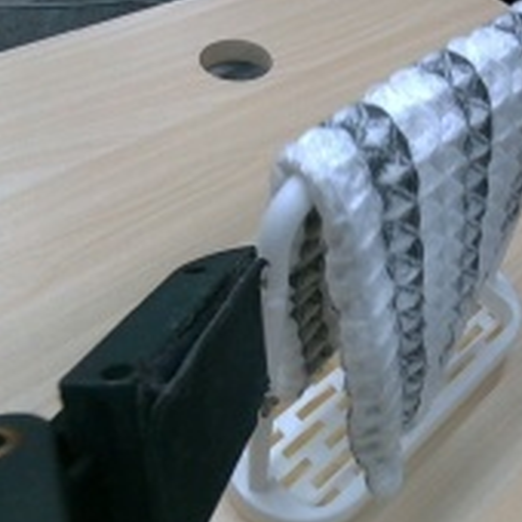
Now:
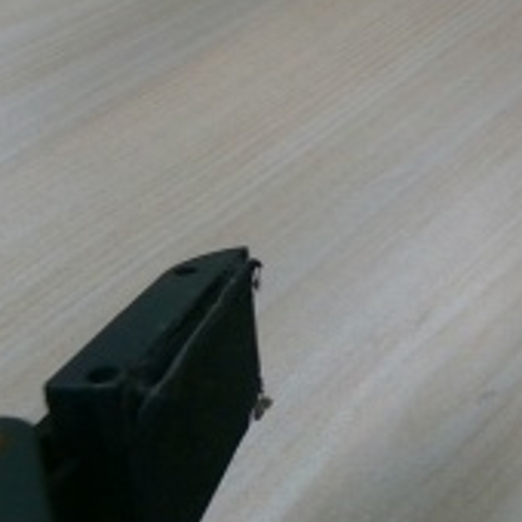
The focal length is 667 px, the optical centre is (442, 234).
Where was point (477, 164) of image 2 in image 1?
out of view
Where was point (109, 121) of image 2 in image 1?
out of view
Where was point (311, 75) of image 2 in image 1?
out of view
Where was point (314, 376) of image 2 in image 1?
out of view
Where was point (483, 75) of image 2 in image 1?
out of view
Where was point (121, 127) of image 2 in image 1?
out of view
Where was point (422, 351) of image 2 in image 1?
out of view
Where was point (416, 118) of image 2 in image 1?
out of view
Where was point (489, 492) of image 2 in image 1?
out of view
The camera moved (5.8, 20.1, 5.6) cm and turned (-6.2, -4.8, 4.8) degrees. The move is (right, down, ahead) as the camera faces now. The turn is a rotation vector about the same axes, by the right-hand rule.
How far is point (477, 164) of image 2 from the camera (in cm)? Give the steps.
In image 1: out of view, so can't triangulate
Depth ≈ 17.7 cm
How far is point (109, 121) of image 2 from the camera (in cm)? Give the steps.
In image 1: out of view, so can't triangulate
Depth ≈ 17.3 cm
